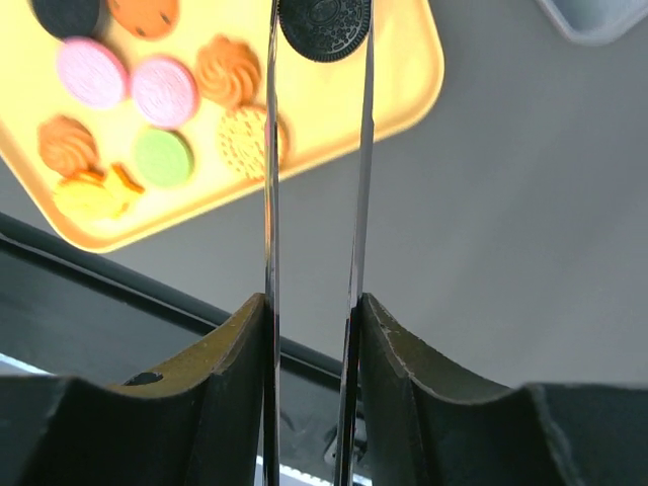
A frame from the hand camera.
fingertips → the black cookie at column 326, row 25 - 106 millimeters.
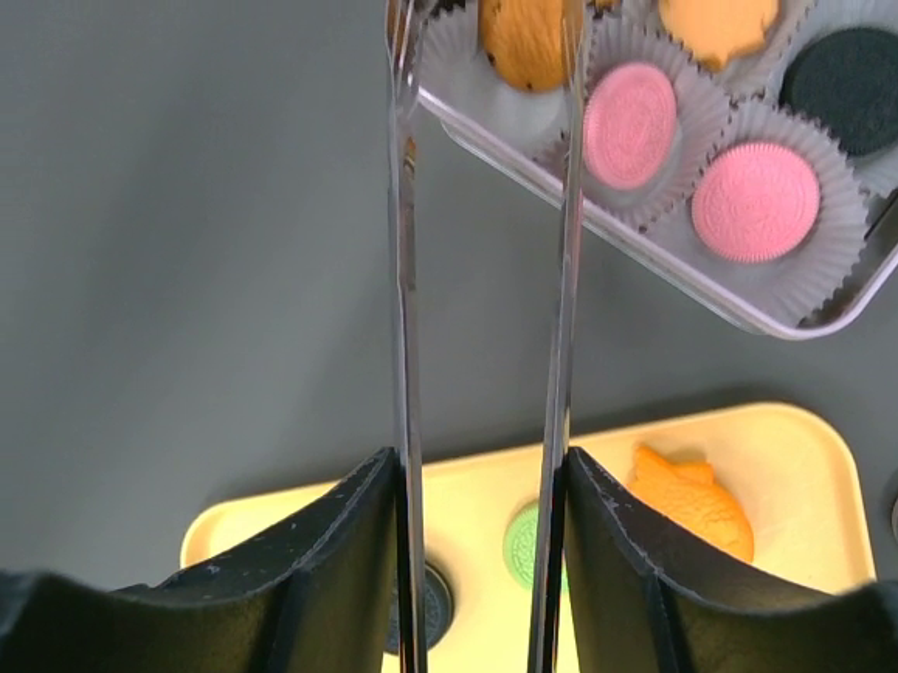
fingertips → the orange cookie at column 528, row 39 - 168 millimeters.
